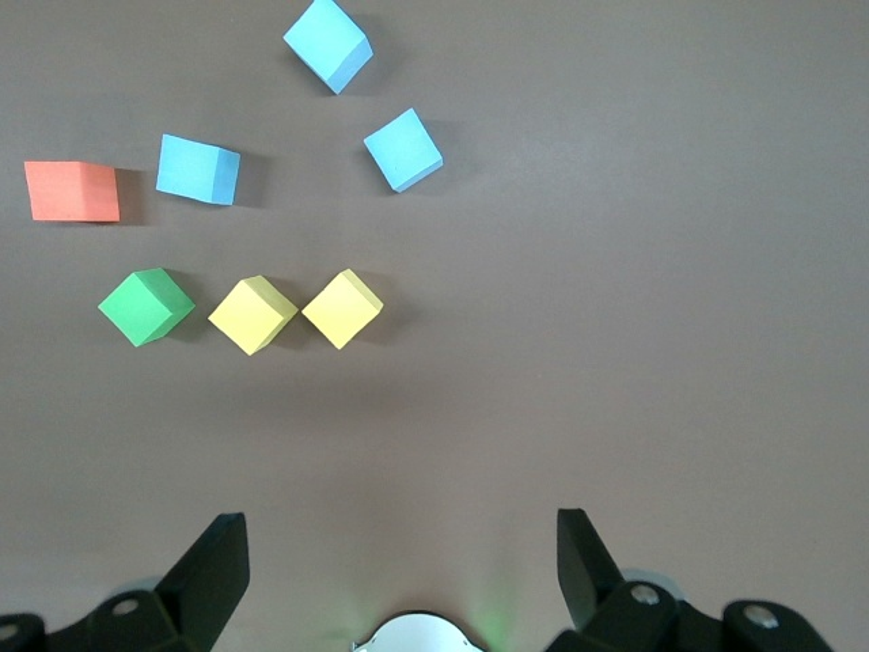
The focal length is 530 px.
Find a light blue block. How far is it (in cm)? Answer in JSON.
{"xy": [402, 148], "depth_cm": 54.4}
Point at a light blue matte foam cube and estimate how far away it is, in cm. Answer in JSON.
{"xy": [197, 170], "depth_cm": 55.2}
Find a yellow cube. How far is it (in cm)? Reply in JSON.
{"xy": [345, 306], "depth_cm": 57.5}
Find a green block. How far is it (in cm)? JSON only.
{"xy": [145, 306], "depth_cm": 58.1}
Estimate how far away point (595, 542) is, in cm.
12.7
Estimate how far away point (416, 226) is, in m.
0.616
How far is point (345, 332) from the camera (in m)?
0.580
